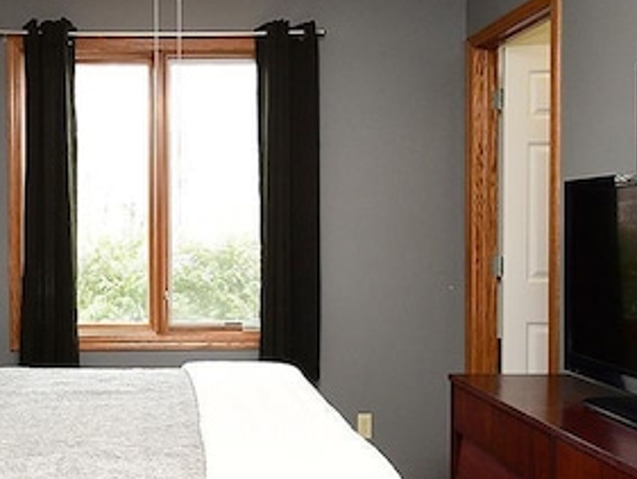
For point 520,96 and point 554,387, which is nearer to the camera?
point 554,387

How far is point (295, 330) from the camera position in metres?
3.71

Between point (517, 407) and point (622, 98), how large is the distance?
1.16 metres

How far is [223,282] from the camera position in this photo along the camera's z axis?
3769 mm

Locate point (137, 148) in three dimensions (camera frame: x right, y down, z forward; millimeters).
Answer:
(-947, -472, 3676)

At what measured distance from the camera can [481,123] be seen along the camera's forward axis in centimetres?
385

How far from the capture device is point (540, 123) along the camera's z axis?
3.86m

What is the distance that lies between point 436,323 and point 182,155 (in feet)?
5.15

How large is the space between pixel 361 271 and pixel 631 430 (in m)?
1.85

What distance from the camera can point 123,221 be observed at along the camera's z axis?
3662mm

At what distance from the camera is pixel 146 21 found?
3.61 meters

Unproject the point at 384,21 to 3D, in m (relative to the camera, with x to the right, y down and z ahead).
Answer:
(0.31, -1.12, 3.88)

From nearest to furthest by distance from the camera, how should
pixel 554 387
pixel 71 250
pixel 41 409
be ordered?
pixel 41 409 < pixel 554 387 < pixel 71 250

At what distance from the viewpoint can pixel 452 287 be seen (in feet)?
12.9

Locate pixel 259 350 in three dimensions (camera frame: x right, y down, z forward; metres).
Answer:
(-0.32, 0.57, 3.74)

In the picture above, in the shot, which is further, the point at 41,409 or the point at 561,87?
the point at 561,87

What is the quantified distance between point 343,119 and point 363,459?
7.61 ft

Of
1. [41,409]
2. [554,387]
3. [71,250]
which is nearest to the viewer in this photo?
[41,409]

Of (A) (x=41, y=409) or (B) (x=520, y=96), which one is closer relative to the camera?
(A) (x=41, y=409)

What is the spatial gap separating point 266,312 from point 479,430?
4.45 feet

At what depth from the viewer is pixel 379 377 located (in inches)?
153

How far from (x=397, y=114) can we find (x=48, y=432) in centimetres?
255

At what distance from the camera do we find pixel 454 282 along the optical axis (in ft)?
12.9
